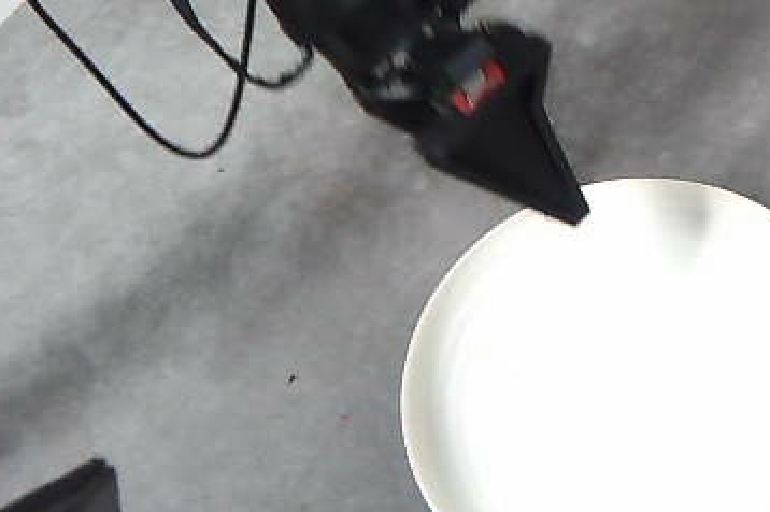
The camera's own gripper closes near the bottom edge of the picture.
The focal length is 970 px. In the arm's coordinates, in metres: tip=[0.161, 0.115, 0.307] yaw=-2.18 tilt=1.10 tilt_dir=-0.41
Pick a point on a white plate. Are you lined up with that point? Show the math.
White plate: pixel (639, 388)
Spot straight below the gripper: below the picture
Error right in the picture ~ -0.023 m
Error up in the picture ~ 0.178 m
Picture right, in the arm's axes = (cos(yaw), sin(yaw)) = (cos(-2.18), sin(-2.18)) = (-0.572, -0.820)
Picture up, in the arm's axes = (-sin(yaw), cos(yaw)) = (0.820, -0.572)
Move = error right * picture right + error up * picture up = -0.023 * (-0.572, -0.820) + 0.178 * (0.820, -0.572) = (0.159, -0.083) m
Target = tip + move = (0.161, 0.115) + (0.159, -0.083) = (0.320, 0.032) m
Distance to move = sqrt(0.159**2 + (-0.083)**2) = 0.179 m
Lined up (within 0.02 m)? 0.179 >= 0.02, so no
